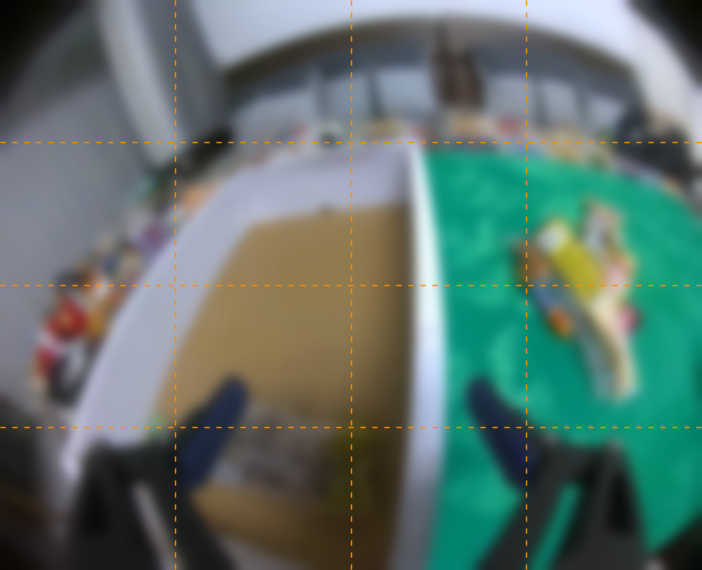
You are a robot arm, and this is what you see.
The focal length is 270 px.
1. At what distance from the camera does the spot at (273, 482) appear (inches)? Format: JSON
{"value_in": 6.9}
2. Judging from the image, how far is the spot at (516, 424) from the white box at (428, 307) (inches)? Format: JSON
{"value_in": 3.2}
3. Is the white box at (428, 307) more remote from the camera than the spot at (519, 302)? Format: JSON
{"value": false}
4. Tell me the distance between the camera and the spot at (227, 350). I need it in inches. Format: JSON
{"value_in": 11.0}
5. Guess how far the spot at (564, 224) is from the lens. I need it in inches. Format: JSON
{"value_in": 9.2}
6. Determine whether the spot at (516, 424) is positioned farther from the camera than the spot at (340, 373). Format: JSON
{"value": false}
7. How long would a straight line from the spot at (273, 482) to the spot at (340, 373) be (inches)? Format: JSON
{"value_in": 4.5}
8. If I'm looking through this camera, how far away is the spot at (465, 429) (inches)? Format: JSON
{"value_in": 7.2}
